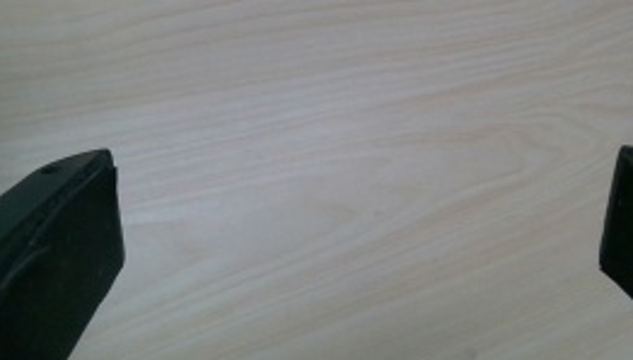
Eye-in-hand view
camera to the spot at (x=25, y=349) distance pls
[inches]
2.7

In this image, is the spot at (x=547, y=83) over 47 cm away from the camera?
no

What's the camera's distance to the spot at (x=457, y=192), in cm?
29.7

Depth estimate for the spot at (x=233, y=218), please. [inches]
10.2

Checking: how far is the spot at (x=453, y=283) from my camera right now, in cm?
28.3

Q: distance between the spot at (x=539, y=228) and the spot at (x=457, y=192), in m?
0.054

